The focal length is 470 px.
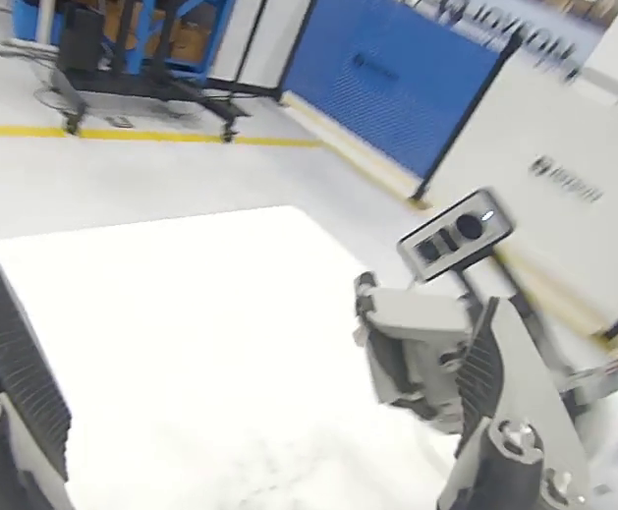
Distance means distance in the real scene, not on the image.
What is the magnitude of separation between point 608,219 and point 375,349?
2.909 meters

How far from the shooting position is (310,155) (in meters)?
3.118

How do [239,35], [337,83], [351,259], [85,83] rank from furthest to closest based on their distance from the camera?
[337,83] > [239,35] > [85,83] > [351,259]

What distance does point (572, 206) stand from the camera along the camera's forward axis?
275.1 cm

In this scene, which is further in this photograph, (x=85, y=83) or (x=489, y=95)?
(x=489, y=95)

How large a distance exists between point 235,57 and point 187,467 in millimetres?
3315

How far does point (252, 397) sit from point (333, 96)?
335.9cm

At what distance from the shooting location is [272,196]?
95.65 inches

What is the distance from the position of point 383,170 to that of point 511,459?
134.08 inches

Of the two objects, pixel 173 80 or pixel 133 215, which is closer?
pixel 133 215

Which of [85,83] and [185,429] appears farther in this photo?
[85,83]

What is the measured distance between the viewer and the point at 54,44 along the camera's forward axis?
279.9cm

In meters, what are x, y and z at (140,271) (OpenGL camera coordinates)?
(-0.185, -0.018, -0.503)

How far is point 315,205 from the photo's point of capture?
101.07 inches

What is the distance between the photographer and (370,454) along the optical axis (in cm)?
45.5

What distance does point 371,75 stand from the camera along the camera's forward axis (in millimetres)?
3332

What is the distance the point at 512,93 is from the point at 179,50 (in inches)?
79.95

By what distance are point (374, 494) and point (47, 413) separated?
39.5 cm

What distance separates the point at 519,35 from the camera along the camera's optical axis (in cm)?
276.1

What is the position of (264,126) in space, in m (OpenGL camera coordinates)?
(-0.298, 0.861, -3.184)

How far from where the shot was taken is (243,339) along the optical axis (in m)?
0.497

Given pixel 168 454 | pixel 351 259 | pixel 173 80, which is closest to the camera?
pixel 168 454

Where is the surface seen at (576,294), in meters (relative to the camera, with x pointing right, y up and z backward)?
(1.522, -0.227, -2.808)
